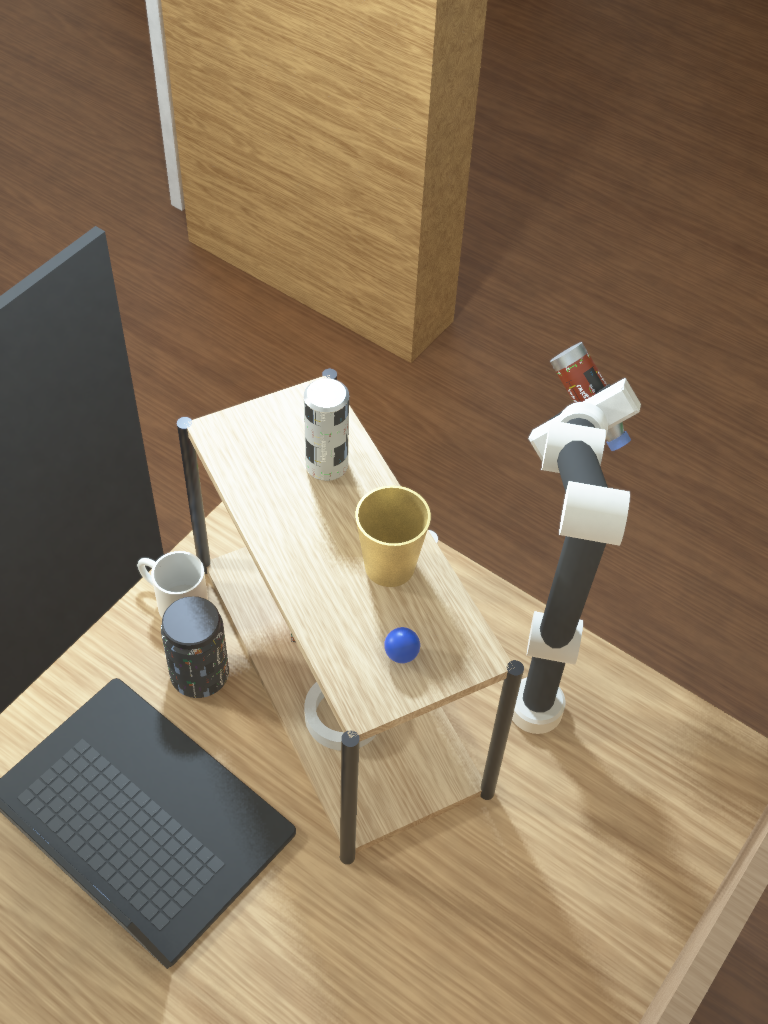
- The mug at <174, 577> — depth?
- 1.83 meters
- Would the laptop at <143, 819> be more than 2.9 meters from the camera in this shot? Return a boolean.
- False
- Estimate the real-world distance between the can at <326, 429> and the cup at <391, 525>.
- 0.14 meters
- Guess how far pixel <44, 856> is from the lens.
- 1.60 meters
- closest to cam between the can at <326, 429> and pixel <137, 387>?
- The can at <326, 429>
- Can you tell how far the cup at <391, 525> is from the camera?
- 1.48 meters
